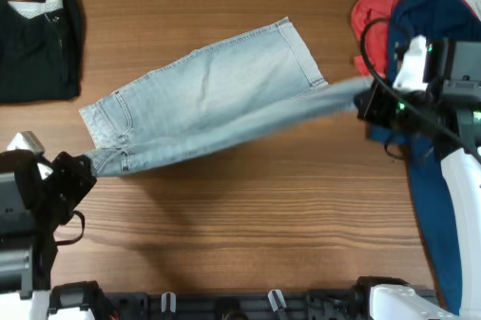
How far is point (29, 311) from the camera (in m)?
0.464
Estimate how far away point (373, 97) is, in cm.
61.9
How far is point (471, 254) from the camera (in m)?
0.436
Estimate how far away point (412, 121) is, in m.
0.570
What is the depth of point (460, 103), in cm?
46.8
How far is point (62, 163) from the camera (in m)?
0.619
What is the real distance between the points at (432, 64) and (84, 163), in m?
0.530
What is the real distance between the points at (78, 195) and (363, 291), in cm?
47.7
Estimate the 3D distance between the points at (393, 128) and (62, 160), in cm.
48.3
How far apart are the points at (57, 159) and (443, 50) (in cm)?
52.3
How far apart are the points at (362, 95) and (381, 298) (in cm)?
31.9
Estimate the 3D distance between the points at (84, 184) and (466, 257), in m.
0.487
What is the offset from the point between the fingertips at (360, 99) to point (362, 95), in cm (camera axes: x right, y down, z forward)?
-0.1, -0.5, -1.3
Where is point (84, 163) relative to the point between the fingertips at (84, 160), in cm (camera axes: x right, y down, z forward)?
0.5, 0.6, -1.6
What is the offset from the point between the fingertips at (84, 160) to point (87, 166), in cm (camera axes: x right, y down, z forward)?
1.2, 1.0, -1.9
